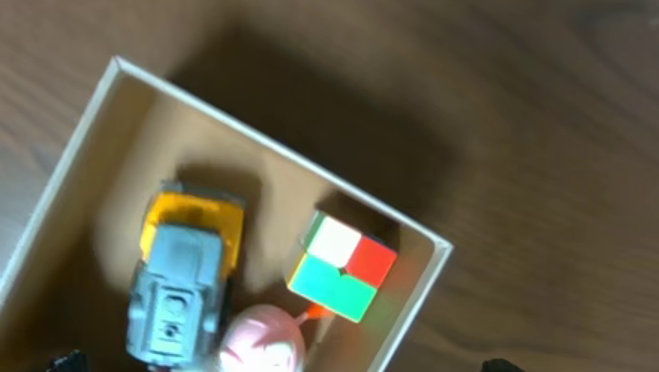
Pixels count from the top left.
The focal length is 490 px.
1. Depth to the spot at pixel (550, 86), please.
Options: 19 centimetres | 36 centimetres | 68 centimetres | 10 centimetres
36 centimetres
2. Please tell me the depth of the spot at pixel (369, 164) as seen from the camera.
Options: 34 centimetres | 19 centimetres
34 centimetres
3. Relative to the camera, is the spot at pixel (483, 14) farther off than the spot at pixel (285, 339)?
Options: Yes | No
Yes
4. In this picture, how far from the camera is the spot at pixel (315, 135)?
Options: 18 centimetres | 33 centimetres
33 centimetres
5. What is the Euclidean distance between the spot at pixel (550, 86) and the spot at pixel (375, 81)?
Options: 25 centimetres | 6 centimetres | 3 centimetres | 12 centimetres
12 centimetres
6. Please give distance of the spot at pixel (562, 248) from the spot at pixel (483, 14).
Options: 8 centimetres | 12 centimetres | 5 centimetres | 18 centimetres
18 centimetres
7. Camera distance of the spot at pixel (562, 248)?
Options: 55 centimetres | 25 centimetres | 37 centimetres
37 centimetres
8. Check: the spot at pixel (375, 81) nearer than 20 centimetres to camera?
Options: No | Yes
No
